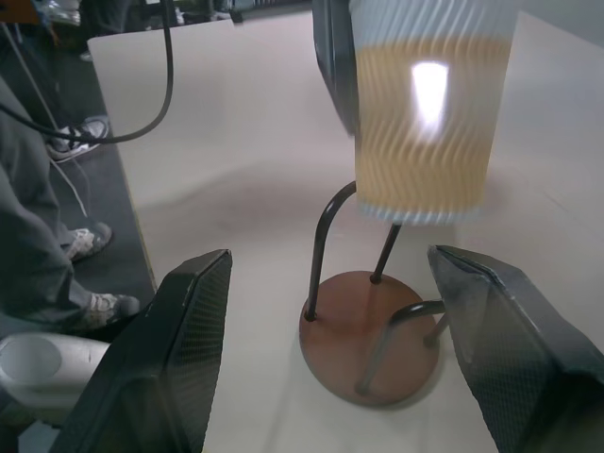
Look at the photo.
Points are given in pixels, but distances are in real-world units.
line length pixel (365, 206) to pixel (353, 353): 0.16 m.
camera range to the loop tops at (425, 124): 0.13 m.
